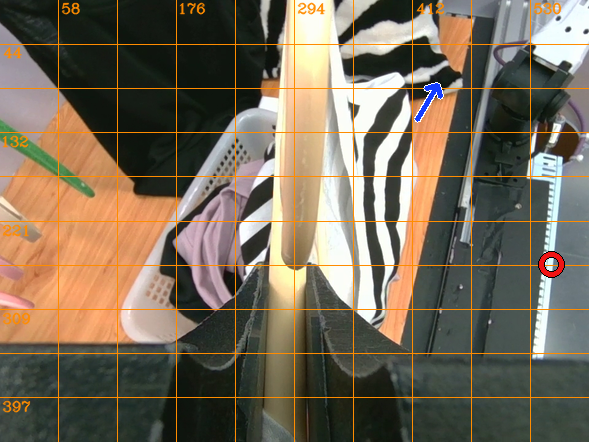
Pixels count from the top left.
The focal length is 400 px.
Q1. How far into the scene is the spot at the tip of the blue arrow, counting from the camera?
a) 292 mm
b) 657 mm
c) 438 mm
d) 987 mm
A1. b

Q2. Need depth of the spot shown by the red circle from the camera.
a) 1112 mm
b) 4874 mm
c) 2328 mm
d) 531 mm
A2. d

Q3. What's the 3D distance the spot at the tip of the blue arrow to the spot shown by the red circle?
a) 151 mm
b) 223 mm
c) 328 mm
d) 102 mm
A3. c

